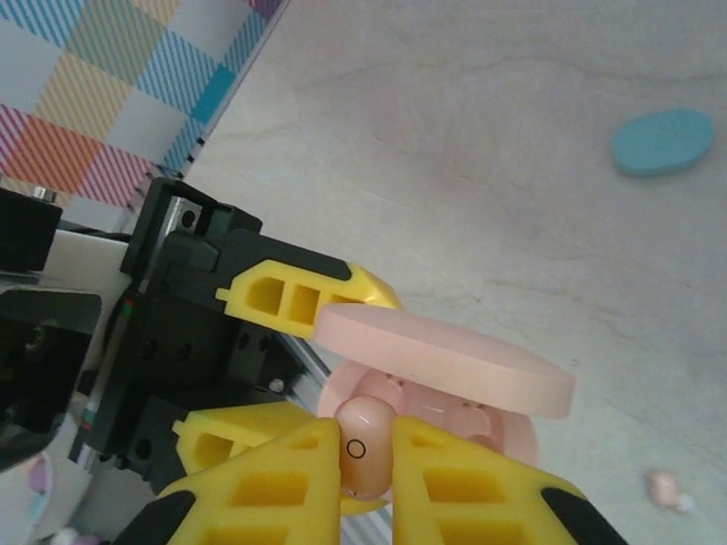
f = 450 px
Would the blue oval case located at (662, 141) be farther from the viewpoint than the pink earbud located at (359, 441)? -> yep
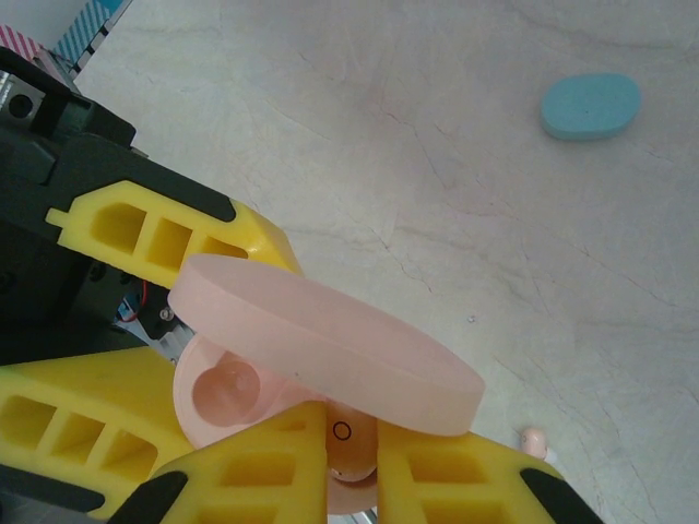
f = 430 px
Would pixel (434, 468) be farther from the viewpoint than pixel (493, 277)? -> nope
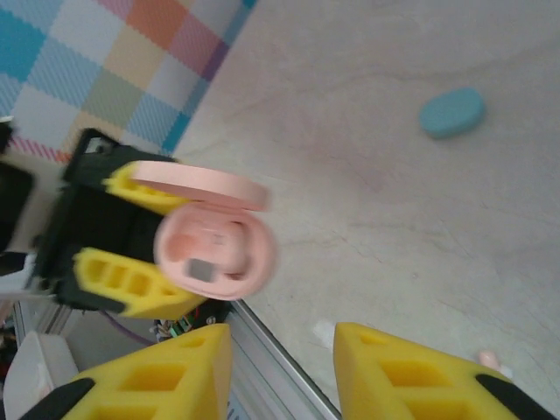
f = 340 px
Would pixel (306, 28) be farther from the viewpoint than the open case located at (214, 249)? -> yep
